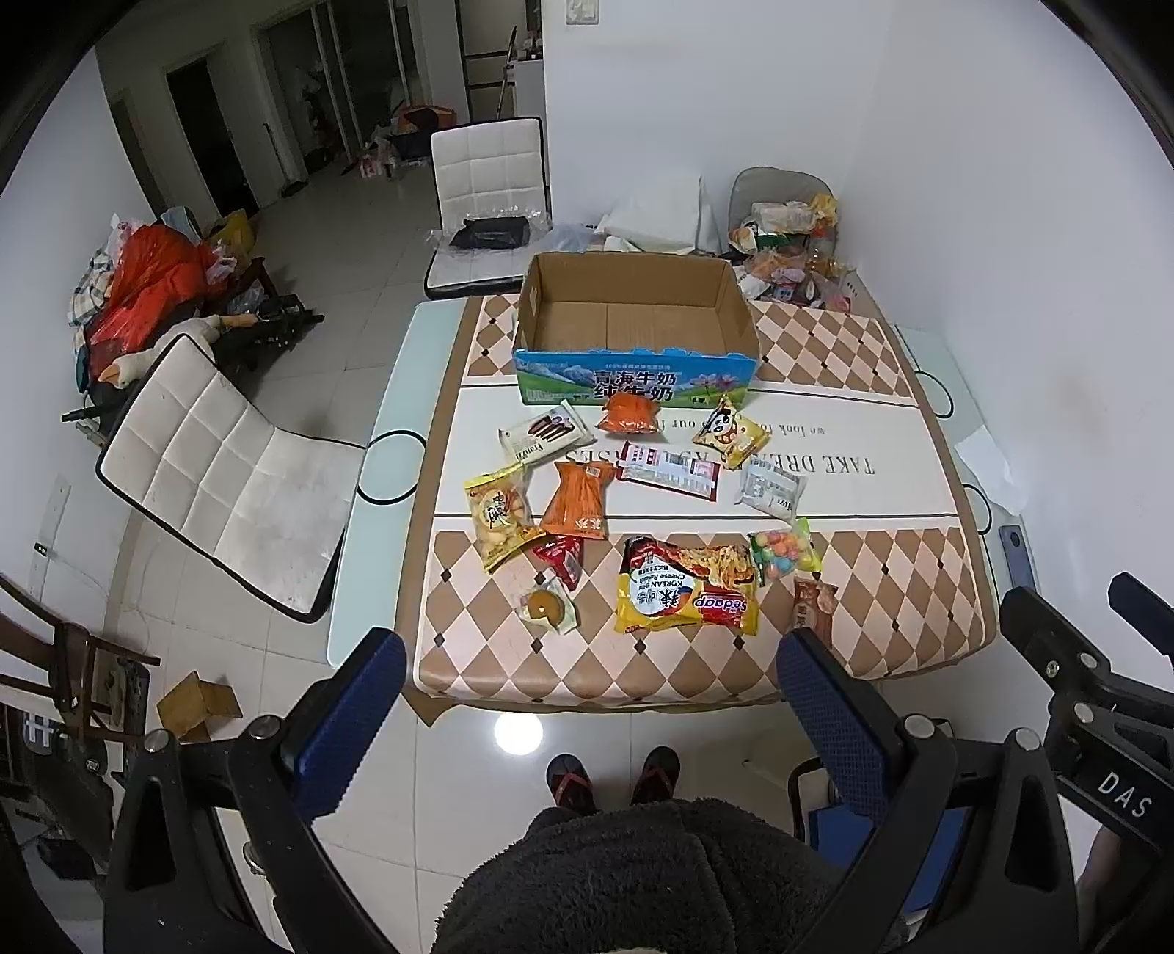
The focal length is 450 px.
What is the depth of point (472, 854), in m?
0.882
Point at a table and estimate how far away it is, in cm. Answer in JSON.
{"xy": [880, 588], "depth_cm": 50.7}
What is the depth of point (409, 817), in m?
0.921
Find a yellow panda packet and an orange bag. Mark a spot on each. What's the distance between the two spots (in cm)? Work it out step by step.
Yellow panda packet: pixel (730, 431), depth ≈ 58.5 cm
Orange bag: pixel (575, 500), depth ≈ 54.4 cm
Gap across the image ≈ 22.6 cm
Depth gap = 58.5 − 54.4 = 4.1 cm
Distance = √(gap across the image² + depth gap²) = √(22.6² + 4.1²) = 23.0 cm
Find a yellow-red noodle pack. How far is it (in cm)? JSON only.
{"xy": [686, 588], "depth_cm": 47.7}
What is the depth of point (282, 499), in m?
0.880
